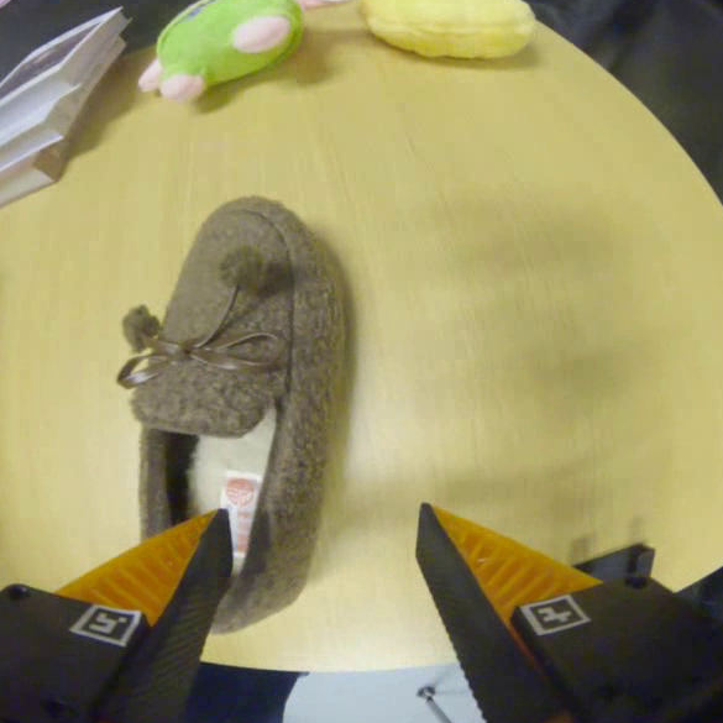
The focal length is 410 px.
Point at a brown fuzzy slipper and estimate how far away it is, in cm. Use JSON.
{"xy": [231, 376], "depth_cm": 15.5}
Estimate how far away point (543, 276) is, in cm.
22.1
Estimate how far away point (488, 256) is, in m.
0.228
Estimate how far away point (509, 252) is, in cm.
22.7
